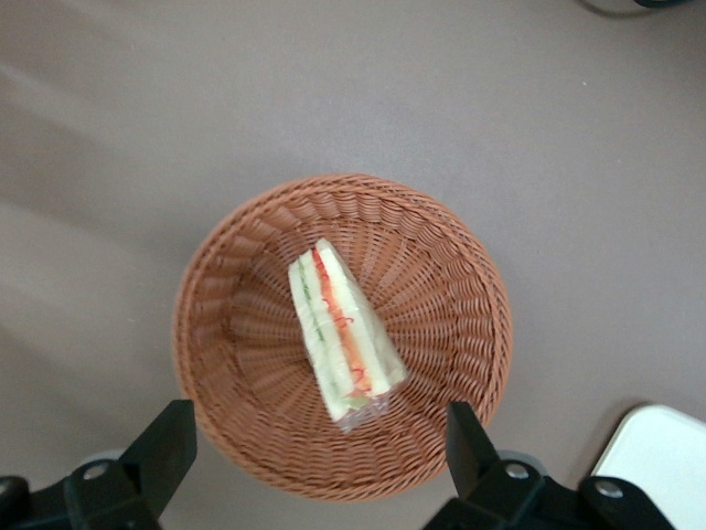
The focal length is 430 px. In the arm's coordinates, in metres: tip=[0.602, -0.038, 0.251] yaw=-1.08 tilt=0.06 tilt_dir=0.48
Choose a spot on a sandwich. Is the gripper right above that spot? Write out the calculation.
Sandwich: at (339, 337)
Where the gripper would land: (338, 314)
Gap right in the picture: about 0.000 m
Gap up in the picture: about -0.015 m
Picture right, in the arm's axes = (cos(yaw), sin(yaw)) = (cos(-1.08), sin(-1.08)) = (0.471, -0.882)
Picture up, in the arm's axes = (-sin(yaw), cos(yaw)) = (0.882, 0.471)
Move = gap right * picture right + gap up * picture up = 0.000 * (0.471, -0.882) + (-0.015) * (0.882, 0.471) = (-0.013, -0.007) m
New position = tip + move = (0.602, -0.038) + (-0.013, -0.007) = (0.589, -0.045) m
Distance to move = sqrt((-0.013)^2 + (-0.007)^2) = 0.015 m
Lined up (within 0.02 m)? 0.015 < 0.02, so yes
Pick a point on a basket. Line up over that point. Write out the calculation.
Basket: at (463, 330)
Where the gripper would land: (338, 314)
Gap right in the picture: about 0.115 m
Gap up in the picture: about -0.031 m
Picture right, in the arm's axes = (cos(yaw), sin(yaw)) = (cos(-1.08), sin(-1.08)) = (0.471, -0.882)
Picture up, in the arm's axes = (-sin(yaw), cos(yaw)) = (0.882, 0.471)
Move = gap right * picture right + gap up * picture up = 0.115 * (0.471, -0.882) + (-0.031) * (0.882, 0.471) = (0.027, -0.116) m
New position = tip + move = (0.602, -0.038) + (0.027, -0.116) = (0.629, -0.154) m
Distance to move = sqrt(0.027^2 + (-0.116)^2) = 0.119 m
Lined up to begin with (within 0.02 m)? 0.119 >= 0.02, so no
